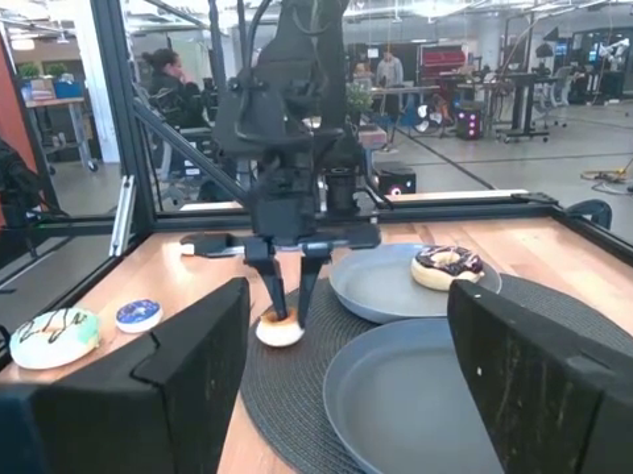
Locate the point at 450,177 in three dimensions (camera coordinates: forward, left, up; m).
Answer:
(3.416, -1.065, 0.478)

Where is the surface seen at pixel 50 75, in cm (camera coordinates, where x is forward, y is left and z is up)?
(377.0, 239.8, 145.7)

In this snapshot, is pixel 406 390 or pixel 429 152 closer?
pixel 406 390

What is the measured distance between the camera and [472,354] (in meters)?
0.09

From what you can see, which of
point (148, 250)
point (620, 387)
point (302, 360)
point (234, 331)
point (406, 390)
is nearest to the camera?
point (620, 387)

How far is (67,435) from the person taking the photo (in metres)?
0.04

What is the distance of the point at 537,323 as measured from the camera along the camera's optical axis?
0.266ft

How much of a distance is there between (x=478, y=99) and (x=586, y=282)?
4.05 m

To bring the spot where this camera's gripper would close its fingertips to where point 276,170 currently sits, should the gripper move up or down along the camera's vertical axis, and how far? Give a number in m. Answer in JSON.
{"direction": "up", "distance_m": 0.077}

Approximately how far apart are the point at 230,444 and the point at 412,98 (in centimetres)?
413.8

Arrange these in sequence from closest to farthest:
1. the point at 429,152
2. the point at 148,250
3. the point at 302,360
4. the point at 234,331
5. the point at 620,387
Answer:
the point at 620,387 → the point at 234,331 → the point at 302,360 → the point at 148,250 → the point at 429,152

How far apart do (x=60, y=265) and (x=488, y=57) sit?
13.085ft

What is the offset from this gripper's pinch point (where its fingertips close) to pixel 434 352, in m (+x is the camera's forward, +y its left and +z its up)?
(0.285, -0.100, -0.088)

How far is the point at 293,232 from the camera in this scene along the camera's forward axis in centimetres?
39.0

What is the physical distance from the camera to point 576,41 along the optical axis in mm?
3949

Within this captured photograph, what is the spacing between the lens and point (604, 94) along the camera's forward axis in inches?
158.89

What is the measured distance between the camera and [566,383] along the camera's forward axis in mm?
64

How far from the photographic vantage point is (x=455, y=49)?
13.044 ft

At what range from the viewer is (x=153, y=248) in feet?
2.30

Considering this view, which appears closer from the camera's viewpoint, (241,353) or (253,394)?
(241,353)

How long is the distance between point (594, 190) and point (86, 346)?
12.026ft

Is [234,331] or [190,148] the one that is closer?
[234,331]

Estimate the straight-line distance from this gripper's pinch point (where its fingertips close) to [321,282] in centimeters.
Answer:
44.1

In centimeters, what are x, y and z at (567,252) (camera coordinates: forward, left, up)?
(60.6, -35.5, -2.1)

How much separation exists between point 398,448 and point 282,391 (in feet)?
0.35

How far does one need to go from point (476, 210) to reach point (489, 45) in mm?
3904

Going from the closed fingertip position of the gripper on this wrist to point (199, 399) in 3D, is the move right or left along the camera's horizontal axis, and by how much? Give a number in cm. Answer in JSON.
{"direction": "left", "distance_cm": 2.9}
